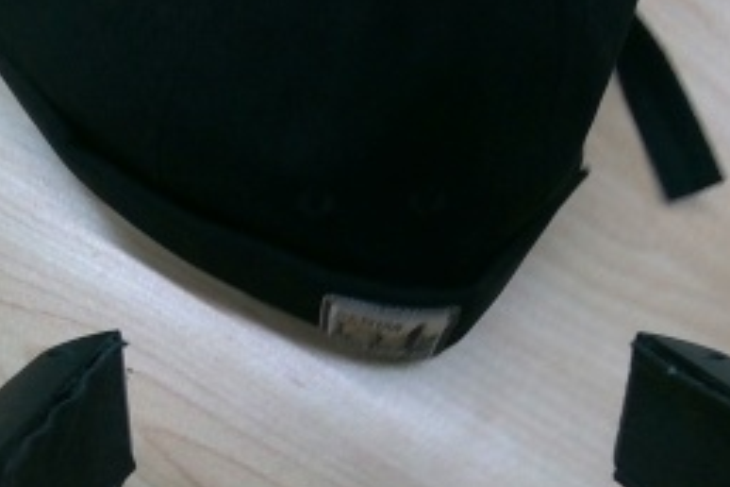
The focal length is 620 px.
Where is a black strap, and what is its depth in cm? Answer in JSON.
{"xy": [666, 114], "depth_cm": 20.4}
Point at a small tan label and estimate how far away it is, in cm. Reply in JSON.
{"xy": [389, 327], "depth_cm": 15.2}
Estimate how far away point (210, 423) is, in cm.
17.2
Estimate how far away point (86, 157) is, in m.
0.16
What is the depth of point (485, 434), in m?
0.18
